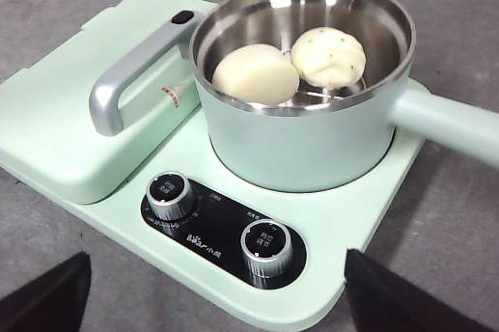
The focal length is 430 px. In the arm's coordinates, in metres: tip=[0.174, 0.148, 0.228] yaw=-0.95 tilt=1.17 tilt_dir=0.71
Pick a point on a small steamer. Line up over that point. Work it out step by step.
Small steamer: at (306, 138)
Going straight down, the gripper lands: below the image
Offset right in the image ≈ 0.039 m
Offset up in the image ≈ 0.142 m
Image right, in the arm's axes = (cos(yaw), sin(yaw)) = (cos(-0.95), sin(-0.95)) = (0.582, -0.813)
Image up, in the arm's axes = (-sin(yaw), cos(yaw)) = (0.813, 0.582)
Move = offset right * image right + offset up * image up = 0.039 * (0.582, -0.813) + 0.142 * (0.813, 0.582) = (0.138, 0.051) m
New position = tip + move = (0.174, 0.148) + (0.138, 0.051) = (0.312, 0.199) m
Distance to move = sqrt(0.138^2 + 0.051^2) = 0.147 m
Already lined up (within 0.02 m)? 0.147 >= 0.02, so no
